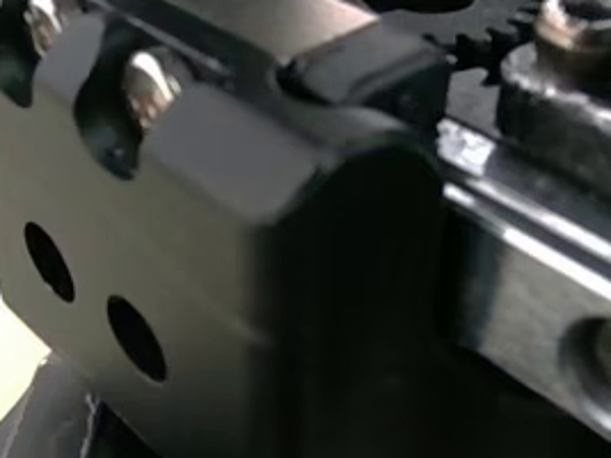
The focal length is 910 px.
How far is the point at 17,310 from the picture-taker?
0.064 meters

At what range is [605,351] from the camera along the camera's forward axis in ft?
0.158

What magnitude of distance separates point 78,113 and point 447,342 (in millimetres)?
25

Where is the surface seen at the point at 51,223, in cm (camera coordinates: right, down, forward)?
(-1.6, 0.0, 5.6)

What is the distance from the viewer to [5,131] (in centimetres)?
5.6

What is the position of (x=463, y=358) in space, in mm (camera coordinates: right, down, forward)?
(9, 8, 53)

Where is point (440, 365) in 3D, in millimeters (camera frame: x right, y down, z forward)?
(8, 8, 53)

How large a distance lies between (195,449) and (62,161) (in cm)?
1.9

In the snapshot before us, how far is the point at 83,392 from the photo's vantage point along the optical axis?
70 mm

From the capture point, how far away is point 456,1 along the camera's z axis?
0.065 m

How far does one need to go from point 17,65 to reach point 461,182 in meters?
0.028

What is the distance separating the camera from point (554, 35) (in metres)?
0.050

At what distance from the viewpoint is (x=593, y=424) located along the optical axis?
49 millimetres

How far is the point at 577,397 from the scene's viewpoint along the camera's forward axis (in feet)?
0.160

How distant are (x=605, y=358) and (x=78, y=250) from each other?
3.1 cm

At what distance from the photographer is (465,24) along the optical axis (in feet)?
0.192
